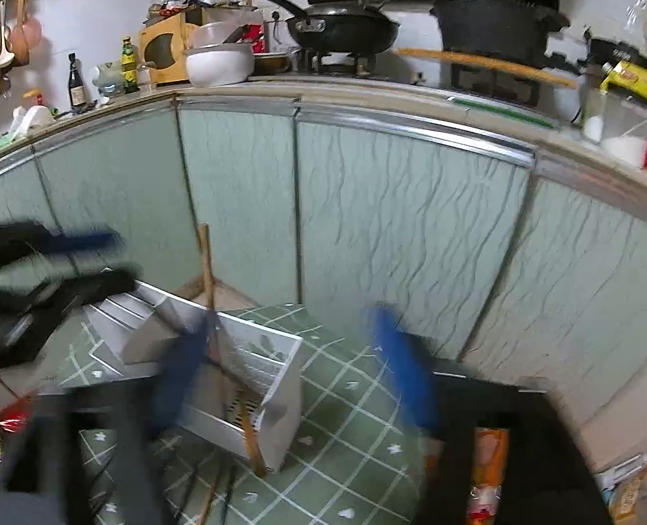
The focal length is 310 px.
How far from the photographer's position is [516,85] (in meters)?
0.518

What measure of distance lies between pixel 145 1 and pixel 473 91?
4.538 feet

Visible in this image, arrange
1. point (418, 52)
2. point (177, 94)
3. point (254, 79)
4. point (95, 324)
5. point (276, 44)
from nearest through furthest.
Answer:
point (95, 324) → point (418, 52) → point (254, 79) → point (177, 94) → point (276, 44)

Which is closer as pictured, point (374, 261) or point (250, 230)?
point (374, 261)

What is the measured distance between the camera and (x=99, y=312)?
23.3 cm

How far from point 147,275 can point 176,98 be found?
0.574m

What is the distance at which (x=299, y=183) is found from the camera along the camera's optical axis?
634mm

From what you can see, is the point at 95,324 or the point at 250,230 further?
the point at 250,230

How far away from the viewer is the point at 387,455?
31.2 cm

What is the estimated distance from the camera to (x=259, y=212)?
756 mm

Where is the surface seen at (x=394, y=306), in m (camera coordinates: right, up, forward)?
(0.156, -0.096, 0.653)

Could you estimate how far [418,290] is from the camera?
59.5cm

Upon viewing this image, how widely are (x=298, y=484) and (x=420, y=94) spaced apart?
589 millimetres

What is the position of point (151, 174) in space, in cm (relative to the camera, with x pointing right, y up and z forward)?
(-50.3, 25.3, 76.7)

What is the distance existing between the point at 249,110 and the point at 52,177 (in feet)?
1.734

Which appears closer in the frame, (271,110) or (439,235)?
(439,235)

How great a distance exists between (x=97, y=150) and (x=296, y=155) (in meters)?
0.532

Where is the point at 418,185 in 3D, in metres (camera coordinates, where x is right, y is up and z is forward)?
(0.162, 0.127, 0.487)

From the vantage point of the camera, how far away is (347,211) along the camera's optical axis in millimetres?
601

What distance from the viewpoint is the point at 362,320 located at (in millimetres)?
739

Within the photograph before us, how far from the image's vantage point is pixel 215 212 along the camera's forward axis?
0.877 meters

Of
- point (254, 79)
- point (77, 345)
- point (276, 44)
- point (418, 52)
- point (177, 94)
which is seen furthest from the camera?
point (276, 44)

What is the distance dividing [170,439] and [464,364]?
575 mm
